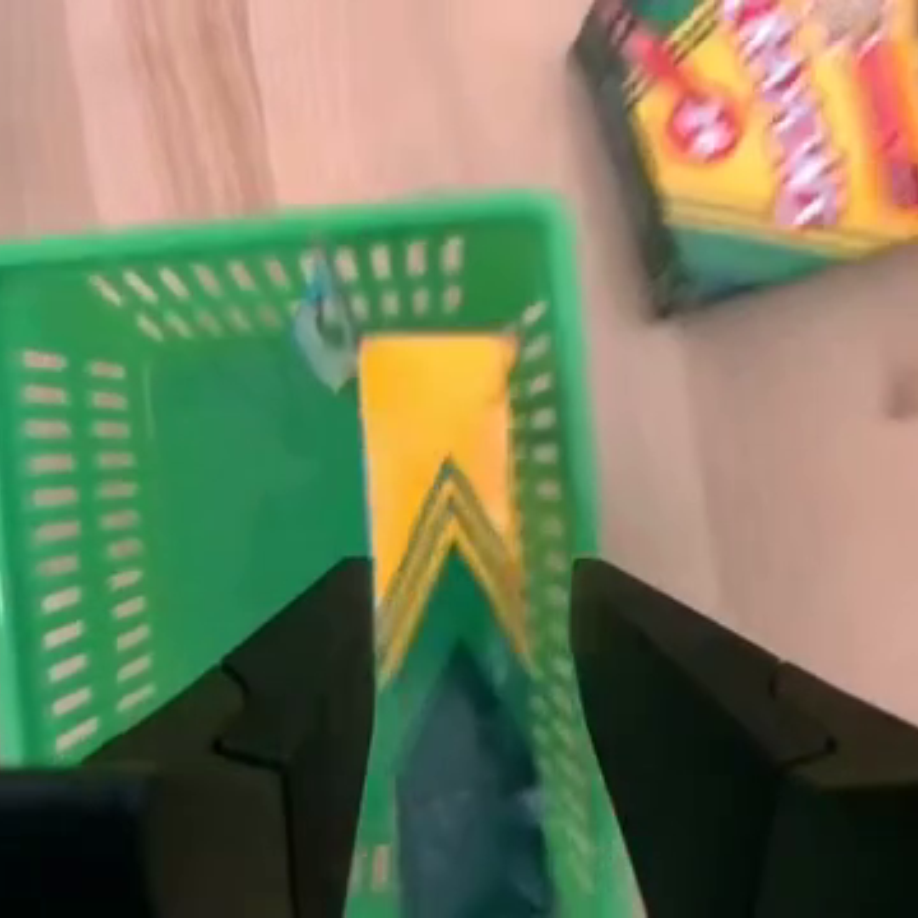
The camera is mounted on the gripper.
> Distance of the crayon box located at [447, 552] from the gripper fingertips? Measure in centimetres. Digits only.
0.7
